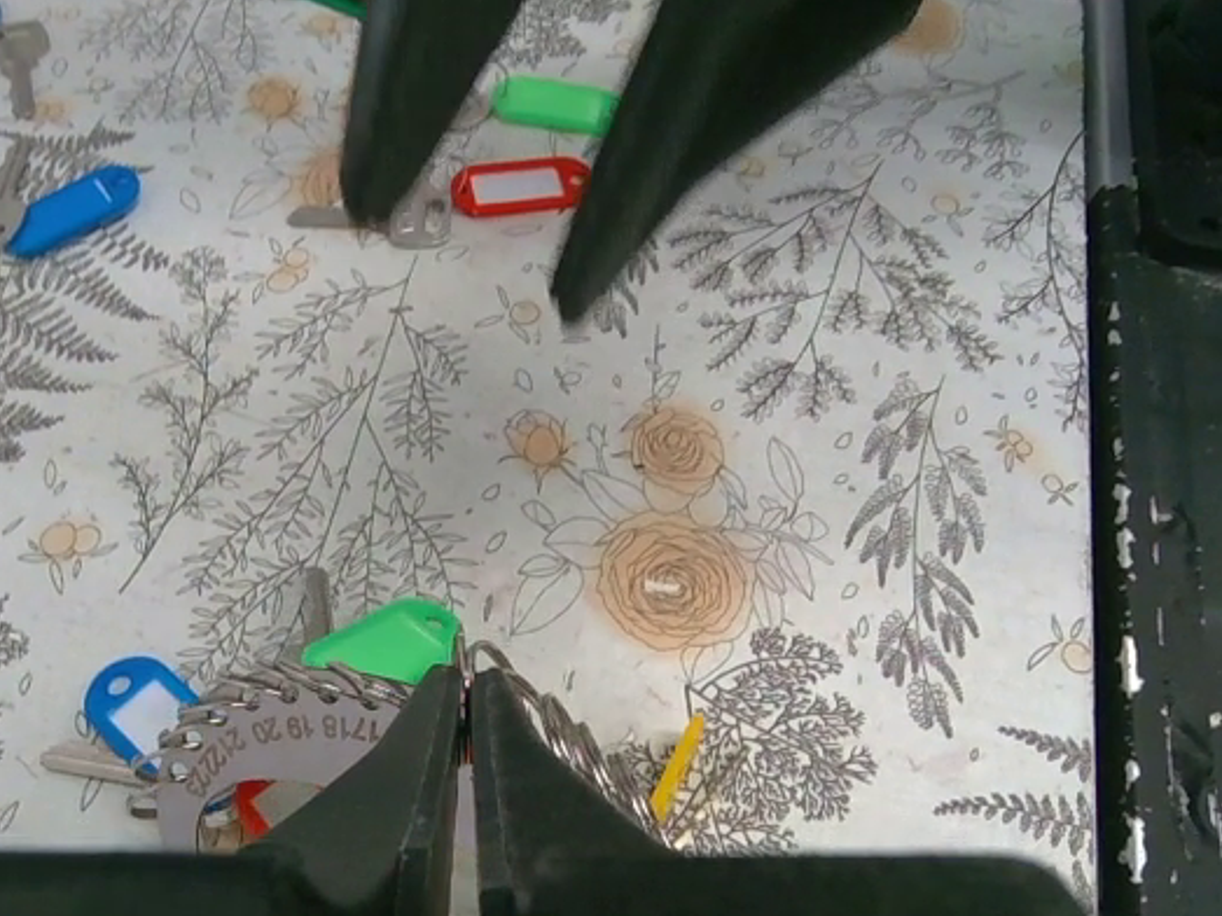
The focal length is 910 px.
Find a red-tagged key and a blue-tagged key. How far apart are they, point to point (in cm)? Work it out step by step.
Red-tagged key: at (515, 185), depth ~ 29.9 cm
Blue-tagged key: at (71, 209), depth ~ 29.0 cm
Gap across the image ~ 14.4 cm
Depth gap = 29.9 - 29.0 = 0.9 cm
Total distance = sqrt(gap across the image**2 + depth gap**2) = sqrt(14.4**2 + 0.9**2) = 14.4 cm
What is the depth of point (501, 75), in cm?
32.6
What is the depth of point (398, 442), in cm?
25.6
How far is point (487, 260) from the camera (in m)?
0.286
